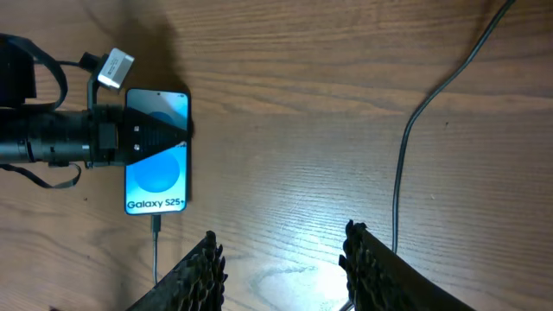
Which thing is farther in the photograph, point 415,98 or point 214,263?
point 415,98

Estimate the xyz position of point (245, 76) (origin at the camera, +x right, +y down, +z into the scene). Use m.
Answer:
(-0.034, -0.094, 0.339)

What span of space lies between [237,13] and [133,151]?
203 millimetres

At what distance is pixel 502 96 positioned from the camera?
246mm

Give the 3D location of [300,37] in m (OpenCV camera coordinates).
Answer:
(0.029, -0.129, 0.310)

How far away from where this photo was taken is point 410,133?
0.908ft

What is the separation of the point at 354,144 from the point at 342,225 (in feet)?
0.295

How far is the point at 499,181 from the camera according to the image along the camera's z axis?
0.828ft

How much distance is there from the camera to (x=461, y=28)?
0.831ft

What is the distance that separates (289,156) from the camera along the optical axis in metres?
0.328

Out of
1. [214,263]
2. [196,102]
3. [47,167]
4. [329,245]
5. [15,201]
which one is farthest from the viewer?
[15,201]

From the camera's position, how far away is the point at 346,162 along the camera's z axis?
0.995 ft

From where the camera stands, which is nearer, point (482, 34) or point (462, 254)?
point (482, 34)

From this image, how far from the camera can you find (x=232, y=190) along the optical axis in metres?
0.361

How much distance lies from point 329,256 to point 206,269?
27.4cm

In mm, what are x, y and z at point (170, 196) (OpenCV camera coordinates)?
(-133, 55, 362)

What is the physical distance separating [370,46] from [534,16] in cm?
13.1

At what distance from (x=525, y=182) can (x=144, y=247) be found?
18.86 inches

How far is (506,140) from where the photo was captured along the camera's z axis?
9.76 inches

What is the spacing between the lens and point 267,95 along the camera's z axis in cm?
33.1

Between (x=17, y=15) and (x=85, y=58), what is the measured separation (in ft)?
1.115

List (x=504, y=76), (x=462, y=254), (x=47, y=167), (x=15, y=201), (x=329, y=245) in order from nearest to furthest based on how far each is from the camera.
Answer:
(x=504, y=76), (x=462, y=254), (x=329, y=245), (x=47, y=167), (x=15, y=201)

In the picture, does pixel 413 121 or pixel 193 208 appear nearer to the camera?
pixel 413 121
